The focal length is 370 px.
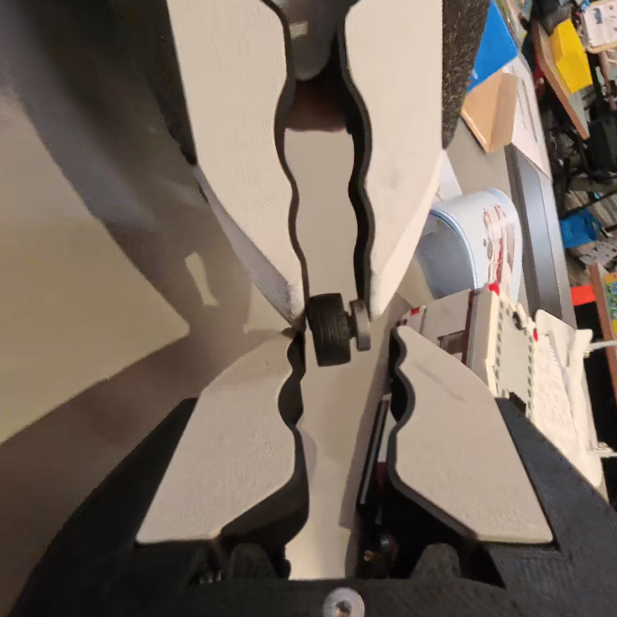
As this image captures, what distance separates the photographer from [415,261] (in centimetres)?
30.4

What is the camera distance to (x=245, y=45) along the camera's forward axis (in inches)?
4.03

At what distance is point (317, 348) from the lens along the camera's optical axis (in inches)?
4.58

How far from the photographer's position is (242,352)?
0.185 meters

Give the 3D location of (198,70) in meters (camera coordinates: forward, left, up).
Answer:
(0.103, 0.026, 0.057)

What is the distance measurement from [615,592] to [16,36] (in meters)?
0.248

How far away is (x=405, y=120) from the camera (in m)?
0.106

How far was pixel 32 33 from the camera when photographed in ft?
0.581

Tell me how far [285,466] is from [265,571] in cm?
2.1

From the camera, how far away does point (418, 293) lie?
0.294 metres

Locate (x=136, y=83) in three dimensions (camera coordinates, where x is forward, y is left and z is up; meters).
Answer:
(0.198, 0.077, 0.102)

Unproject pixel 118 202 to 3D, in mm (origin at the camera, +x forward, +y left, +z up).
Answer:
(174, 78, 42)

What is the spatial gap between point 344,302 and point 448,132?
0.141 meters

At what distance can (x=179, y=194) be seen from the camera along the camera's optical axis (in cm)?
19.3

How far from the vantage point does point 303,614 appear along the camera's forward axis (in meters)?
0.045

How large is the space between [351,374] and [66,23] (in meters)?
0.208
